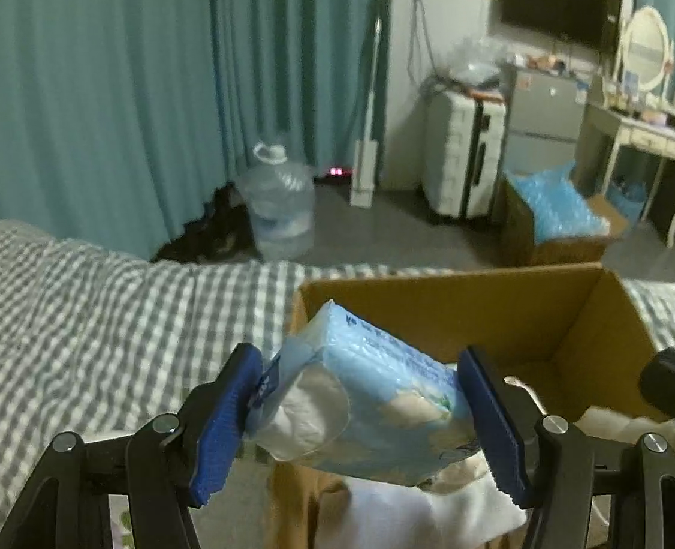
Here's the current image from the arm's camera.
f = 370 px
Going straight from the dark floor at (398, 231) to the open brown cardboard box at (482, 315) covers 1.52 metres.
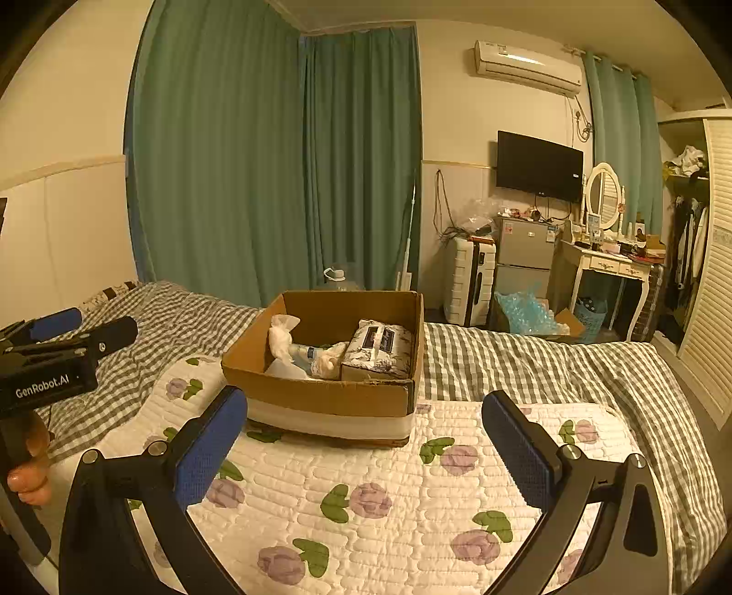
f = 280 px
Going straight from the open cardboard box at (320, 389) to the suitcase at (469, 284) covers 1.63 metres.
